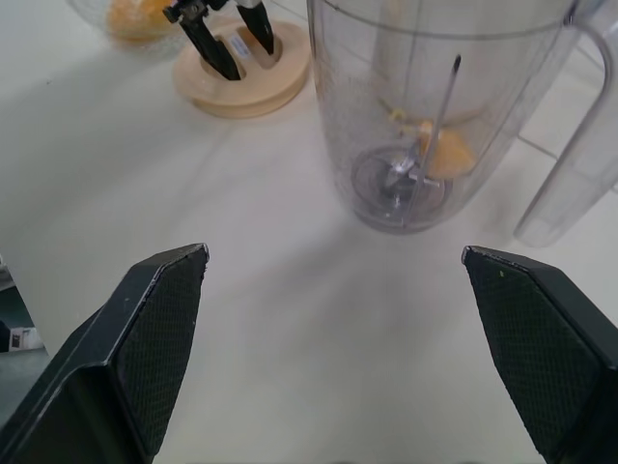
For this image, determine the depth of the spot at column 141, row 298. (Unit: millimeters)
About 66 millimeters
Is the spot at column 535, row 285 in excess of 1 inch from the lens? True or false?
True
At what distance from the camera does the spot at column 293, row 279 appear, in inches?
About 10.0 inches
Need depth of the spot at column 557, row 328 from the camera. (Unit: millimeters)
About 64 millimeters
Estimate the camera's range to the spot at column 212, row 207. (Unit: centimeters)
About 29.3 centimeters
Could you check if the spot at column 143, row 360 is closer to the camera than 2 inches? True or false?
False
